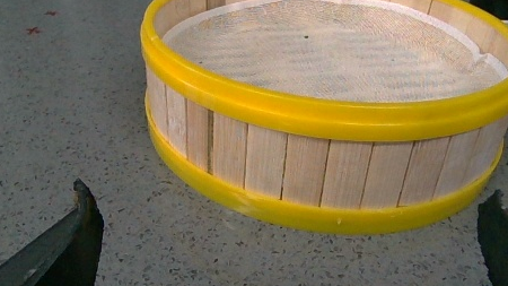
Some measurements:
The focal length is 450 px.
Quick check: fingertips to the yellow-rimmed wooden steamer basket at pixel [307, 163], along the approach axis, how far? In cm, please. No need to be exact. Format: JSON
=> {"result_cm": 8}
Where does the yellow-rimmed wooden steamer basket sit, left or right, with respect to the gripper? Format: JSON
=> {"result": "right"}
